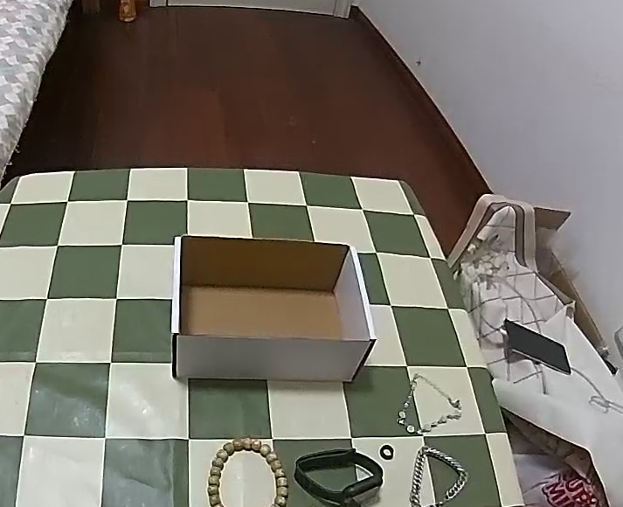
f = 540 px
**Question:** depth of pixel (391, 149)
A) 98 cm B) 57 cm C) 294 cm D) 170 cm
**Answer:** D)

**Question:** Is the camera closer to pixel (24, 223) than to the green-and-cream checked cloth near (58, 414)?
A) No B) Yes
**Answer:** A)

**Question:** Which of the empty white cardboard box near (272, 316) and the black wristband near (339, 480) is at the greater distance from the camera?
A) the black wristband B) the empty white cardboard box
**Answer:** B)

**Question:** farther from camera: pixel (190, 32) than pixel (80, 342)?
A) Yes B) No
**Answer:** A)

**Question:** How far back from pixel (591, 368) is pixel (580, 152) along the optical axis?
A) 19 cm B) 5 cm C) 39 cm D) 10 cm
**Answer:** A)

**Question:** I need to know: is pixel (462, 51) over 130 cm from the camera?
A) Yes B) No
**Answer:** A)

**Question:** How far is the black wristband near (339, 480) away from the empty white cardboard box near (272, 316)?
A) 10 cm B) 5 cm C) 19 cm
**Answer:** C)

